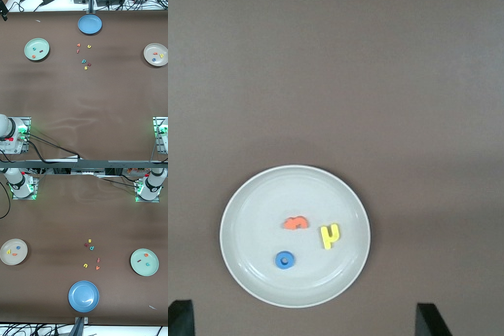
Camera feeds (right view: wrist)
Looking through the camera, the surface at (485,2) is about 18.9 inches away.
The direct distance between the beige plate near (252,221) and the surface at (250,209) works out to 0.7 inches.
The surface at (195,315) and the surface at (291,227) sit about 7.6 inches from each other.
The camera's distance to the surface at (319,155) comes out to 19.8 inches.
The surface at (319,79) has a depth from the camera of 19.2 inches.
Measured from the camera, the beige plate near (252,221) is 20.1 inches away.
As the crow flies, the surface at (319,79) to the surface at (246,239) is 9.3 inches.
